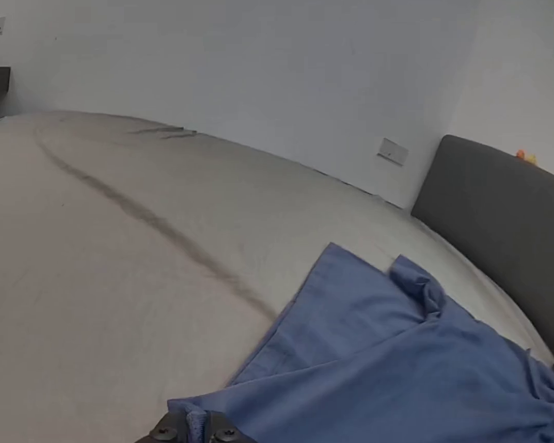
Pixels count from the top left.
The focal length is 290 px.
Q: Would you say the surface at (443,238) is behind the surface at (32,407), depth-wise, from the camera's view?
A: Yes
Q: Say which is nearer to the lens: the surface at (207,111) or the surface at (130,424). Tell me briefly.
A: The surface at (130,424), it seems.
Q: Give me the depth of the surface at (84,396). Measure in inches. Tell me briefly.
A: Roughly 4.7 inches.
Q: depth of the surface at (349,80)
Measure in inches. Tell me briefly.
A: About 53.0 inches.
